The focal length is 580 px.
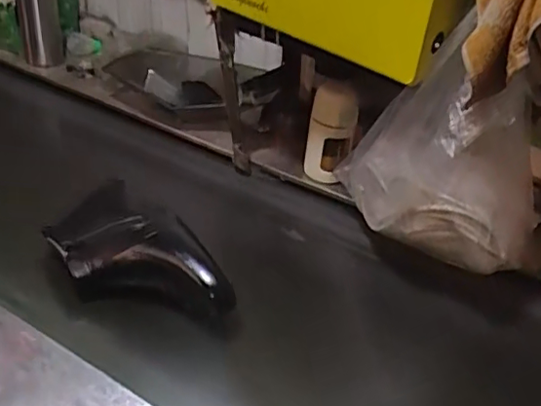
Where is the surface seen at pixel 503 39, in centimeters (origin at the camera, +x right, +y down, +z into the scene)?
(22.8, -16.0, 55.7)

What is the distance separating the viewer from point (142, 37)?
1.15m

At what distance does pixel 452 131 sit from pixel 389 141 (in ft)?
0.43

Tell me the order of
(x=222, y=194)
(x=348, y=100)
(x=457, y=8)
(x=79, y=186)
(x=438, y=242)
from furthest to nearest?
(x=79, y=186) → (x=222, y=194) → (x=348, y=100) → (x=438, y=242) → (x=457, y=8)

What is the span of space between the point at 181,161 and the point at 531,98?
60.1 centimetres

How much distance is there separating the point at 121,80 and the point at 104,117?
10.3cm

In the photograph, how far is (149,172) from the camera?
1.01 metres

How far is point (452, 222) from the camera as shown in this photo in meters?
0.68

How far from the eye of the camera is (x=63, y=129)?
3.606ft

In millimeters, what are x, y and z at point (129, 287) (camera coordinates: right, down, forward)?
(-174, 104, 718)

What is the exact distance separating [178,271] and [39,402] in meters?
0.21

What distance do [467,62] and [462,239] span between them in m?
0.22

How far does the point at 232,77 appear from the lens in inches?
37.65

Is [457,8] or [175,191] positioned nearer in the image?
[457,8]

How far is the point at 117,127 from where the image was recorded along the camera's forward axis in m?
1.09

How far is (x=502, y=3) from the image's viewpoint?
551mm

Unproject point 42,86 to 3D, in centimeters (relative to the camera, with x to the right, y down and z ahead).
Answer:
(-45.4, -23.3, 116.8)

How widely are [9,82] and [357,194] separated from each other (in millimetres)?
765

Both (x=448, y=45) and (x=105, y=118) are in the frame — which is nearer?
(x=448, y=45)

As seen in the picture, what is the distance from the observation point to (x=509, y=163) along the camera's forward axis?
2.183ft

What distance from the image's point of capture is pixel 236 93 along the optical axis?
3.247 feet

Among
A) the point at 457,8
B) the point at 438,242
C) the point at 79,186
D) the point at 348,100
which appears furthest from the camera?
the point at 79,186

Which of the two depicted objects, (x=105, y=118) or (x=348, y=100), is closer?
(x=348, y=100)
